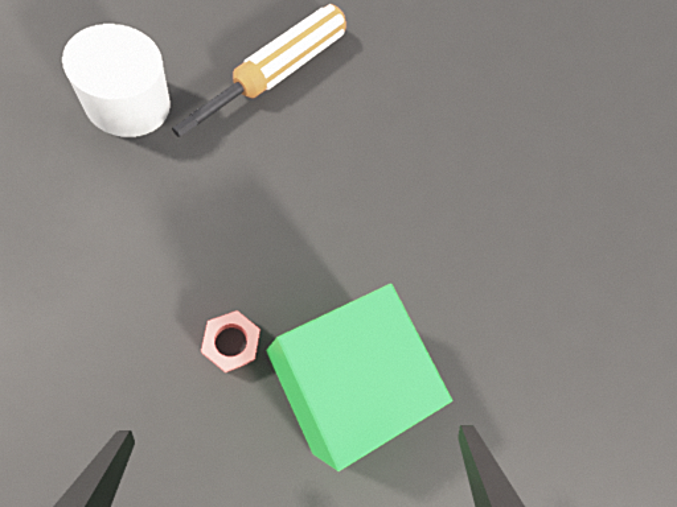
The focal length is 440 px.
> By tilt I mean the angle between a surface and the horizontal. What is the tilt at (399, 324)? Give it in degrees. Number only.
0
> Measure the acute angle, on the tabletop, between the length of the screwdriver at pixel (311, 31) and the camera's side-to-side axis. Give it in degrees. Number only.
49
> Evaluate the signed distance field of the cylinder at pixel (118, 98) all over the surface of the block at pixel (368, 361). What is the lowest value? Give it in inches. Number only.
4.2
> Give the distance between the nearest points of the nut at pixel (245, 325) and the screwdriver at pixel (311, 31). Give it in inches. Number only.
3.1
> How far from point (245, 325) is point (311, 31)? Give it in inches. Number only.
5.6
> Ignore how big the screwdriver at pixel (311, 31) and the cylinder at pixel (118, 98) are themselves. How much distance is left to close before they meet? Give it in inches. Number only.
0.3
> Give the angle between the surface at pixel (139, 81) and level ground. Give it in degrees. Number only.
0
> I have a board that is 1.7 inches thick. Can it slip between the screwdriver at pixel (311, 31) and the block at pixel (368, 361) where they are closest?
yes
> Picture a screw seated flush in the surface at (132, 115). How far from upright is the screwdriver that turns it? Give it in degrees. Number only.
90
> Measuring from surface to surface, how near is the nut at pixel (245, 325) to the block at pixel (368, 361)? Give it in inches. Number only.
0.2
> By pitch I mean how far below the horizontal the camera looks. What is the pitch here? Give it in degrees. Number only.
68
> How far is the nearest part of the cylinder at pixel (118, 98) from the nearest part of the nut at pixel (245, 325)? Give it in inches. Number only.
3.5
